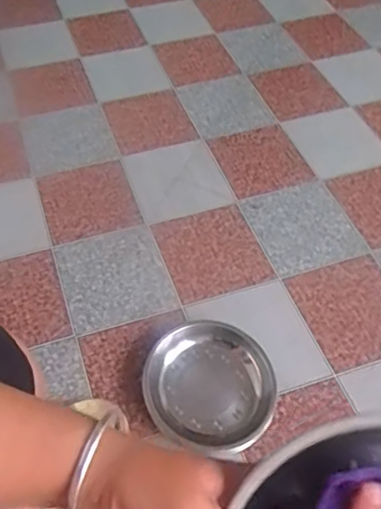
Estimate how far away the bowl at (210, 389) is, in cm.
82.9
